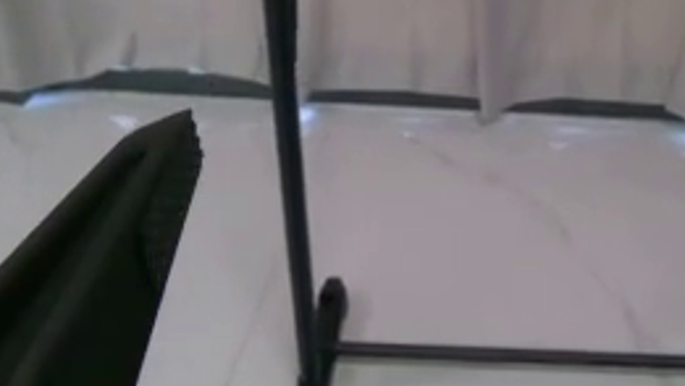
The range from the camera to pixel (562, 334) is 114 cm.
The range from the camera to pixel (513, 19) is 159 cm.
The range from the camera to pixel (429, 261) is 128 cm.
The range from the camera to pixel (641, 122) is 162 cm.
The range from the camera to pixel (384, 153) is 154 cm.
The range from the camera to pixel (610, 77) is 163 cm.
From pixel (384, 153) to pixel (562, 334) it is 53 cm.
Pixel (431, 108) sits 168 cm from the camera.
